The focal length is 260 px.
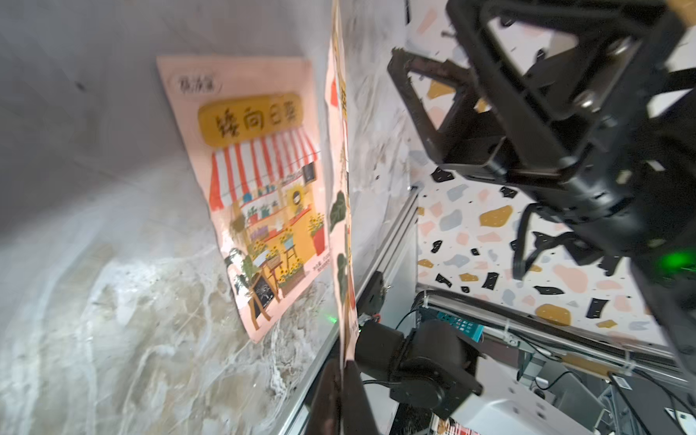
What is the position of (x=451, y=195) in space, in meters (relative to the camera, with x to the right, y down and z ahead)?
(0.199, -0.038, 0.511)

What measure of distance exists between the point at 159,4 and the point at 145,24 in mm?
12

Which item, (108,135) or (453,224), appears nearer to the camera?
(108,135)

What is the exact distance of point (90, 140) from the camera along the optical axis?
0.334 feet

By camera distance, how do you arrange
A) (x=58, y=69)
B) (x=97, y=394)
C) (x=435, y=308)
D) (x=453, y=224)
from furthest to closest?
(x=435, y=308) > (x=453, y=224) > (x=97, y=394) > (x=58, y=69)

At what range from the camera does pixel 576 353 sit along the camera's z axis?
0.55 m

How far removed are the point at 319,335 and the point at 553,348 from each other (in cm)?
57.9

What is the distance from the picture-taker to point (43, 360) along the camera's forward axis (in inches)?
3.86

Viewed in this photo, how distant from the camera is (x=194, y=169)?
0.14 m

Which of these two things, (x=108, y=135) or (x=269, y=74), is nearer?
(x=108, y=135)

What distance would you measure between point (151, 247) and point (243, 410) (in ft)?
0.48

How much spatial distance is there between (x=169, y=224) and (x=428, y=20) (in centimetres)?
42.4

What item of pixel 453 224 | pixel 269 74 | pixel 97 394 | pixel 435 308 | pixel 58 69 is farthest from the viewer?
pixel 435 308

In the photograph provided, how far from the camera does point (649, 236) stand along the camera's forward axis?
15.6 centimetres

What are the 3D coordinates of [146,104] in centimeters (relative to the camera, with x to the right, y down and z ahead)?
(-8.9, -4.7, 11.6)

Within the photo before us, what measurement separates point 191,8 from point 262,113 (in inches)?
2.25

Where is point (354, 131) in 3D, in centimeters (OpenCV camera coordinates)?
(0.7, -8.5, 28.1)

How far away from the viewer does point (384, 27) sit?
303mm

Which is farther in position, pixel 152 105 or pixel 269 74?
pixel 269 74

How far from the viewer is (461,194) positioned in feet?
1.65

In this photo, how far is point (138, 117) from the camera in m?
0.11

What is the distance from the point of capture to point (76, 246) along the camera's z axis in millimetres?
102

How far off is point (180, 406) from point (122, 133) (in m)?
0.14
